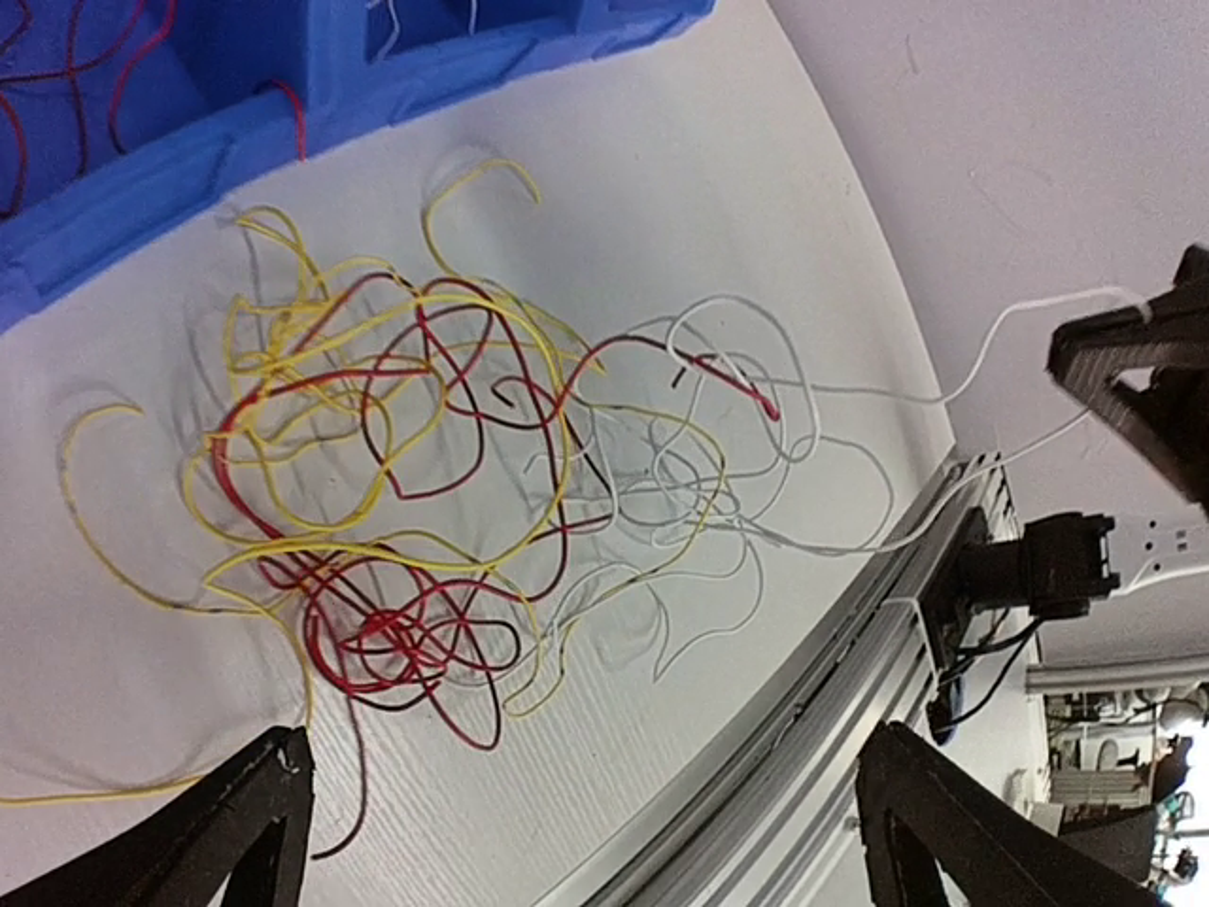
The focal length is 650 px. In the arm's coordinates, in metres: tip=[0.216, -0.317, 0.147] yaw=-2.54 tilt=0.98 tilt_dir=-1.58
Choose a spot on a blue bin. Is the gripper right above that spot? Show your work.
Blue bin: at (203, 121)
Spot straight below the gripper: (317, 693)
Error right in the picture ≈ -0.080 m
Error up in the picture ≈ 0.158 m
Picture right, in the arm's axes = (cos(yaw), sin(yaw)) = (cos(-2.54), sin(-2.54)) = (-0.824, -0.566)
Picture up, in the arm's axes = (-sin(yaw), cos(yaw)) = (0.566, -0.824)
Move = error right × picture right + error up × picture up = -0.080 × (-0.824, -0.566) + 0.158 × (0.566, -0.824) = (0.155, -0.085) m
Goal = tip + move = (0.216, -0.317) + (0.155, -0.085) = (0.371, -0.402) m
Length of the move = √(0.155² + (-0.085)²) = 0.177 m
Lined up (within 0.02 m)? 0.177 ≥ 0.02, so no
